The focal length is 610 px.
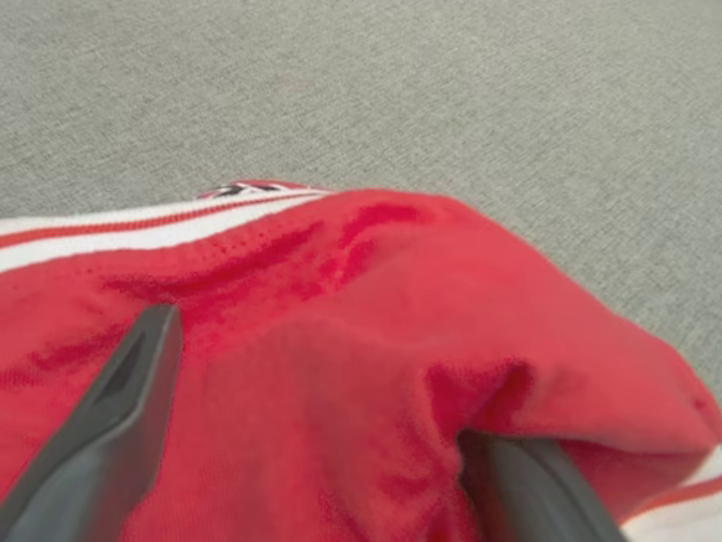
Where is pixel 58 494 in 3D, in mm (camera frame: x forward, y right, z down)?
(64, -34, 26)

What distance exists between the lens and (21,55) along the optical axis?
0.702 ft

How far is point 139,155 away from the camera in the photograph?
19.0 cm

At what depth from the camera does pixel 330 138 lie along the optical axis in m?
0.22

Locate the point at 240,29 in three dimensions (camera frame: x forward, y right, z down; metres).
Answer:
(0.252, -0.051, -0.102)

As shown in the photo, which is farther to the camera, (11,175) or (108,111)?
(108,111)

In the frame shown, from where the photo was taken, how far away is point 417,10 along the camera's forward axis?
29.2cm

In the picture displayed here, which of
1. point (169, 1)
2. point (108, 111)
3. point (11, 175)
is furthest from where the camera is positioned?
point (169, 1)

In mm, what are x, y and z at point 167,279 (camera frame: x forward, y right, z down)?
(100, -33, 1)

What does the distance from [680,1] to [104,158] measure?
35.5 centimetres

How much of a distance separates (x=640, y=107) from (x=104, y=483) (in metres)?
0.28

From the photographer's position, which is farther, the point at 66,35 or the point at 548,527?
the point at 66,35

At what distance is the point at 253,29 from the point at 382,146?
0.276 ft

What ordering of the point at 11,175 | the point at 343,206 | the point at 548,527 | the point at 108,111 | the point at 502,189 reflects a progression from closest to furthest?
the point at 548,527, the point at 343,206, the point at 11,175, the point at 108,111, the point at 502,189

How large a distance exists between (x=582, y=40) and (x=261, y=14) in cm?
15.8

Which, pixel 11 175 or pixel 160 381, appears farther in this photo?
pixel 11 175

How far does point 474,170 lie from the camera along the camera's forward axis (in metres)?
0.23

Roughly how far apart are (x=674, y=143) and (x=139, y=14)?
9.19 inches

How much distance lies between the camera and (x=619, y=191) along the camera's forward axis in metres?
0.24

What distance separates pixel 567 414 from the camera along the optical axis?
8.0 cm

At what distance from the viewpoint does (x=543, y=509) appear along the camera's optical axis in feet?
0.23

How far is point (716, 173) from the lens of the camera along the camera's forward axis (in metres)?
0.27

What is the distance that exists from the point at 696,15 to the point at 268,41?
10.46 inches
